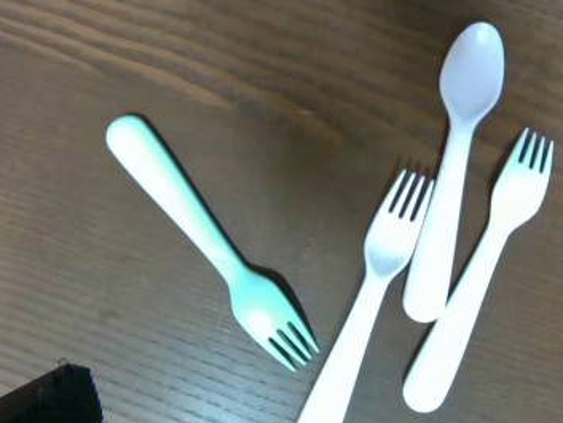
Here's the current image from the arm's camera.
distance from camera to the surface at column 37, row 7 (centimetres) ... 29.2
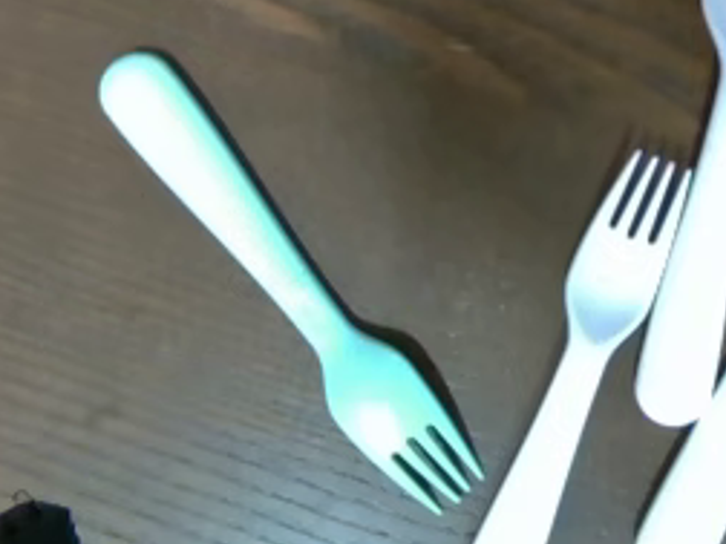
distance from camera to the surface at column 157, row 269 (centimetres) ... 28.2
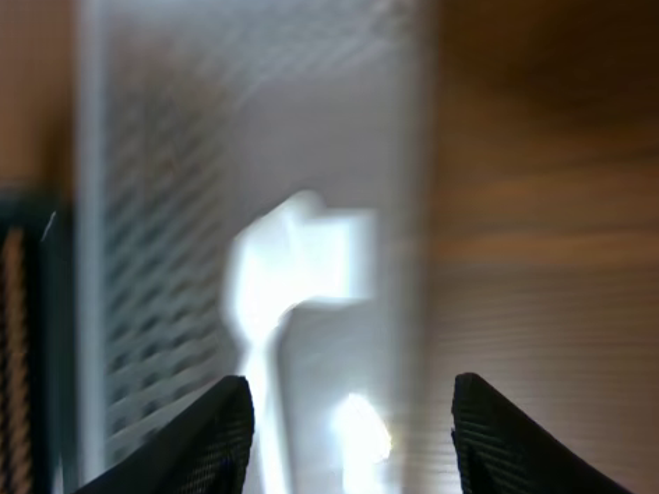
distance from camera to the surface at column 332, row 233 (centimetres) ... 24.1
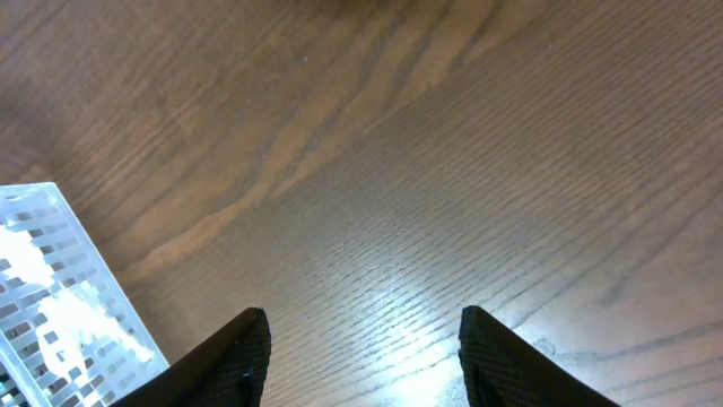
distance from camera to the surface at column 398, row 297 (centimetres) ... 25.8
